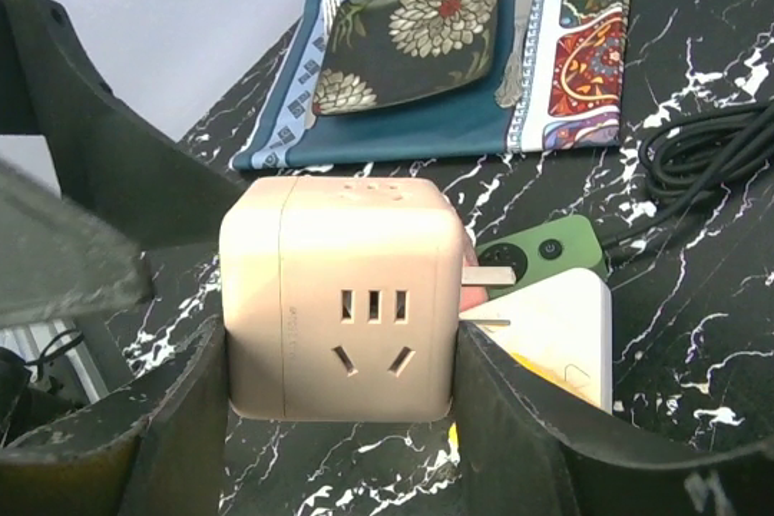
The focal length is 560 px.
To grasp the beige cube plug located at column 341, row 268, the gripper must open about 55 millimeters.
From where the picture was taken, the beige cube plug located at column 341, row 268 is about 129 millimeters away.
